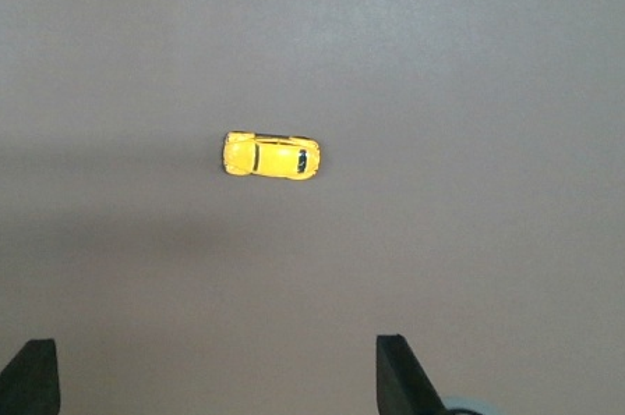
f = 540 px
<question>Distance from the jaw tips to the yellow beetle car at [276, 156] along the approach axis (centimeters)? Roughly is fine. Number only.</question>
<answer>41</answer>
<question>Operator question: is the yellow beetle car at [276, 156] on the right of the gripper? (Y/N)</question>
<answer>Y</answer>
